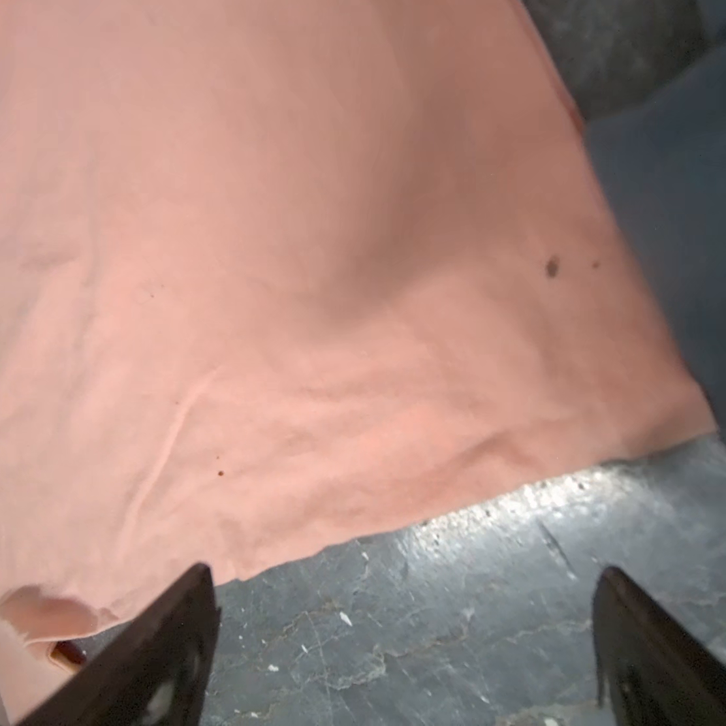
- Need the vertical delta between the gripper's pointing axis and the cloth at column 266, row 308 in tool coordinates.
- Offset is 3.0 cm up.
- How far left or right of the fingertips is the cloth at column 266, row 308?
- My estimate is 4.4 cm to the left.
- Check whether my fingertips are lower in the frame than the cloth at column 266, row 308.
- Yes.
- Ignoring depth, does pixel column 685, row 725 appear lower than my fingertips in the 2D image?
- Yes.
